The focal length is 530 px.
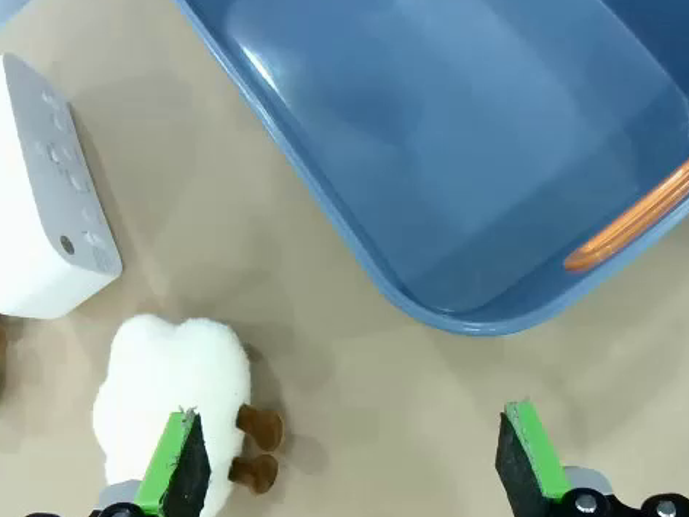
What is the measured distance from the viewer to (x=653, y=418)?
21.9 centimetres

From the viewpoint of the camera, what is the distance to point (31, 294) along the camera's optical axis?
20.7cm

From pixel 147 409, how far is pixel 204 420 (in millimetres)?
26

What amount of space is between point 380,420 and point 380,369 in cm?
2.4

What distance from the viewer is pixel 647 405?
22.0 centimetres

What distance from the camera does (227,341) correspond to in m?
0.22

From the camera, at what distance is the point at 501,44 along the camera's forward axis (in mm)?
255

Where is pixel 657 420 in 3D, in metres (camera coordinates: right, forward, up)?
(0.153, 0.218, -0.078)

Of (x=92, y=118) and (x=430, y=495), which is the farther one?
(x=92, y=118)

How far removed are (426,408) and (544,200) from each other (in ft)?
0.37

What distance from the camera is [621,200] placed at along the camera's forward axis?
0.23m

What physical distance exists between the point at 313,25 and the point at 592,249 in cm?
18.9

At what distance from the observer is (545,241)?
23.7cm

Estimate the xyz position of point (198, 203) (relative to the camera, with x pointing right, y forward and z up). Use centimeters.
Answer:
(-7.5, 26.3, 2.9)

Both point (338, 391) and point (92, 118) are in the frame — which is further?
point (92, 118)

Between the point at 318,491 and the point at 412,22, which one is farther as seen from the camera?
the point at 412,22

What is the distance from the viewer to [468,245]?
241 millimetres

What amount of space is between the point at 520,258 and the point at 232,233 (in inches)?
5.51

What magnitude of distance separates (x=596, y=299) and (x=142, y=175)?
241 millimetres

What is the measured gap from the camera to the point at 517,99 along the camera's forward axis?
249mm

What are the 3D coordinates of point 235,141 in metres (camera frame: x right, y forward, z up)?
(-0.057, 0.266, 0.061)
